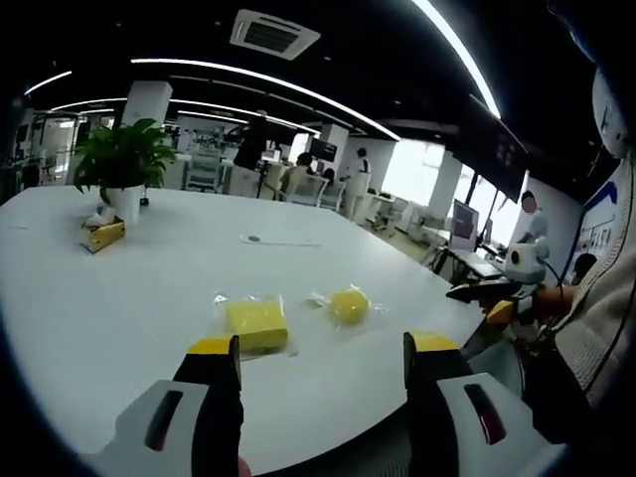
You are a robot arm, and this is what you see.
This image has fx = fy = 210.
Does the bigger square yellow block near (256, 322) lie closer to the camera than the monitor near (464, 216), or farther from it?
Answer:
closer
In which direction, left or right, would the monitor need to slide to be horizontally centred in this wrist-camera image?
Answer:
left
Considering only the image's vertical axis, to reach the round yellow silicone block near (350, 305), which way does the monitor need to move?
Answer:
down
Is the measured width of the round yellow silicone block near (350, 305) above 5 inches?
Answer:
No.
